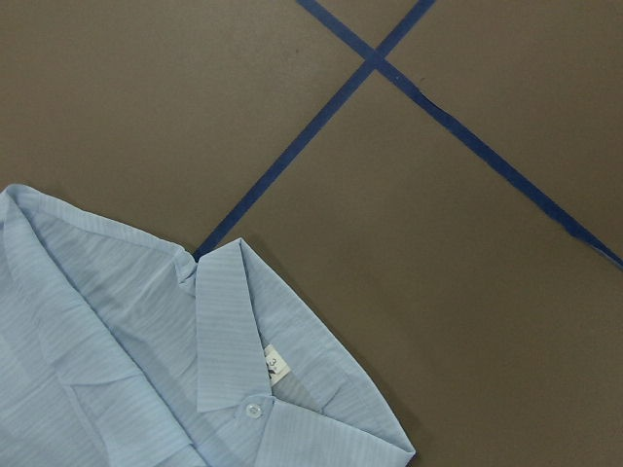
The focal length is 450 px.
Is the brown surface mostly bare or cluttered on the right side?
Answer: Mostly bare
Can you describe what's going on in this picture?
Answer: A light blue garment with fine stripes lies on a plain brown surface, filling the lower left of the view. Strips of dark blue tape cross each other on the surface near the top. Nobody is in view.
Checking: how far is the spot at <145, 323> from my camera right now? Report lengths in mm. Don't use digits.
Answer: Three hundred fifty-nine millimetres.
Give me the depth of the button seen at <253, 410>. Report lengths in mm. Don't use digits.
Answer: Three hundred forty-four millimetres.
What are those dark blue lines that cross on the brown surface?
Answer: They look like strips of tape stuck to the surface.
